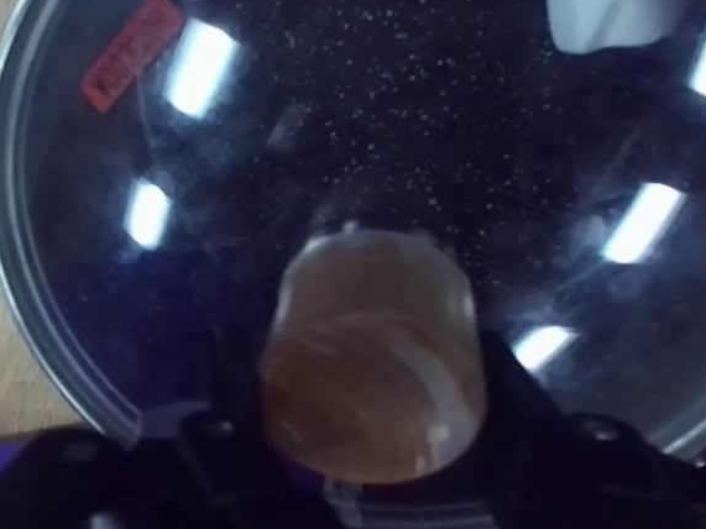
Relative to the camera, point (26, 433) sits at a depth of 34 cm.
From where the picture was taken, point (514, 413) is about 15 cm away.
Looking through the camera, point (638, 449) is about 13 cm away.
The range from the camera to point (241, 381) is 14 cm.
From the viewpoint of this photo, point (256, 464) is 12 cm away.
